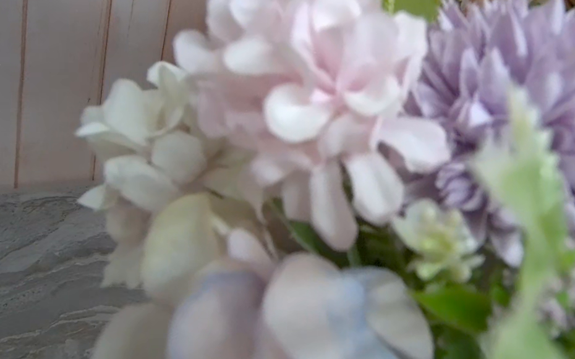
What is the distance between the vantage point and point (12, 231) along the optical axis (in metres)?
0.510

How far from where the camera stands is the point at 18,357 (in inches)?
15.87

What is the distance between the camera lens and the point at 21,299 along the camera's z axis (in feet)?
1.461

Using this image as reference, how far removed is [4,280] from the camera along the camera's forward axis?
0.458 meters

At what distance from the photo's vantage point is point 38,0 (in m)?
0.508

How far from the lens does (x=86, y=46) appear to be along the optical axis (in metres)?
0.554

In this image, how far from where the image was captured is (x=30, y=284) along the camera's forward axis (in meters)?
0.460
